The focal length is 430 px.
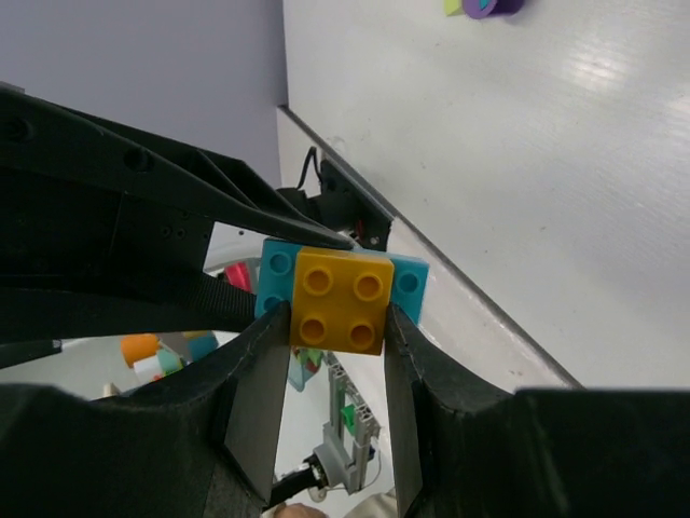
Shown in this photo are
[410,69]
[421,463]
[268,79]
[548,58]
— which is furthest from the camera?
[268,79]

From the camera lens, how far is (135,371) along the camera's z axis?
2.456 metres

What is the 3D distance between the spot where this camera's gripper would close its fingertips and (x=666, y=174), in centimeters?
23.2

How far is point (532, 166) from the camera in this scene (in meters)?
0.341

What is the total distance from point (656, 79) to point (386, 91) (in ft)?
0.967

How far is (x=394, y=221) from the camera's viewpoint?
0.557 m

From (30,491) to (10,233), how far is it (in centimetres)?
13.5

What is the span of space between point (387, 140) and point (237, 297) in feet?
1.231

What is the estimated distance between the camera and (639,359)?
30.8cm

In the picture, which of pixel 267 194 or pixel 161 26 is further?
pixel 161 26

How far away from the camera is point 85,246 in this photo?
0.156 m

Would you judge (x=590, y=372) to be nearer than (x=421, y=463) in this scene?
No

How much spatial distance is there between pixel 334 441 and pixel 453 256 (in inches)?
31.84

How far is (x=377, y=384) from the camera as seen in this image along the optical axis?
31.80 inches

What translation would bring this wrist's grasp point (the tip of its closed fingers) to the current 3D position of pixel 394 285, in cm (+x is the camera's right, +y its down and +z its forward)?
(2.0, -0.8, 0.2)

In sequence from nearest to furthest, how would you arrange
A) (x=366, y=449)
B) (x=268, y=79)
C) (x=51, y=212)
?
(x=51, y=212)
(x=268, y=79)
(x=366, y=449)

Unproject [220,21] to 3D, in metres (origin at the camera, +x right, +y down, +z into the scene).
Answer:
(-0.215, -0.380, 0.676)

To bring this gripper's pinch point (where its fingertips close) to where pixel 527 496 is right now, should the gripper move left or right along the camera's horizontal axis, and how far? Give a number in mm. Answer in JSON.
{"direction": "right", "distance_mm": 19}

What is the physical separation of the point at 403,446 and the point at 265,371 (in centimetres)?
3.8

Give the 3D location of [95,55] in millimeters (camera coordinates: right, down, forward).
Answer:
(-386, -300, 625)

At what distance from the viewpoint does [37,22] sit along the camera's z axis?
573 millimetres

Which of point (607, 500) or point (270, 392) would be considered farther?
point (270, 392)

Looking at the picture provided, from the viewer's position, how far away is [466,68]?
37.0 centimetres

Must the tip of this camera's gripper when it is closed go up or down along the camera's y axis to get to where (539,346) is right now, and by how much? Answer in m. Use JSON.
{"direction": "down", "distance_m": 0.067}

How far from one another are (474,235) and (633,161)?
0.176 meters

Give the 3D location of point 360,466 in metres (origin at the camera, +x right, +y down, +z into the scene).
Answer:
(0.017, 0.516, 1.037)

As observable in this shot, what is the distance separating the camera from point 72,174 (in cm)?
12.8
